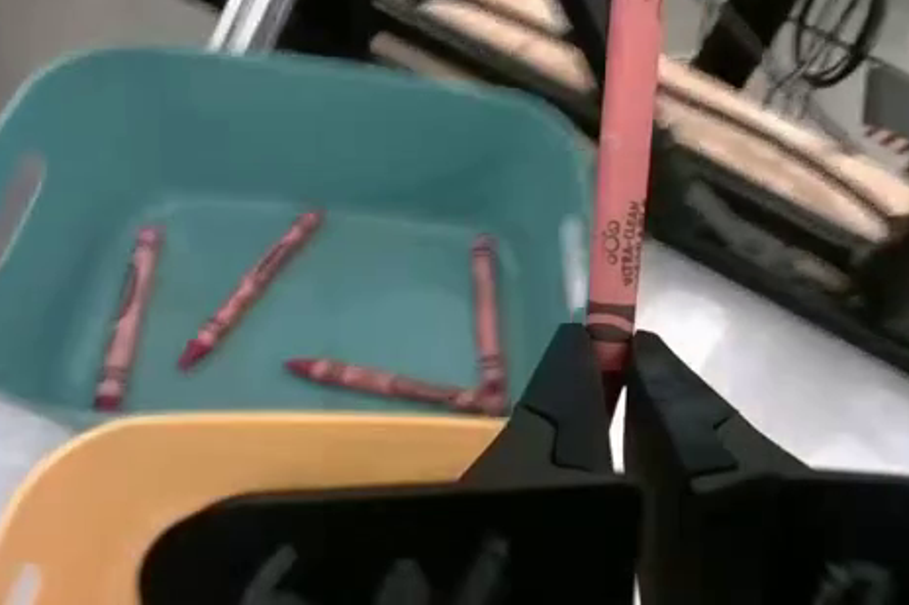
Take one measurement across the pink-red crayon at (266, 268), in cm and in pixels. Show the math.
True span ≈ 8.8 cm
Endpoints: (182, 368), (315, 211)
Span in pixels = sqrt((315 - 182)^2 + (368 - 211)^2) = 206 px
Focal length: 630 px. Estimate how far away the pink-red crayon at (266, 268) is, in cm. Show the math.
Depth = focal length * true span / span in pixels = 630 * 8.8 / 206 = 26.9 cm
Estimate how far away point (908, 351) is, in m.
0.34
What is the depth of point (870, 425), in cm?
32.4
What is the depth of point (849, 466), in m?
0.31
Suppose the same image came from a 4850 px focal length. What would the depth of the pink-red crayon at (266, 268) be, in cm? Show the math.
Depth = focal length * true span / span in pixels = 4850 * 8.8 / 206 = 207.2 cm
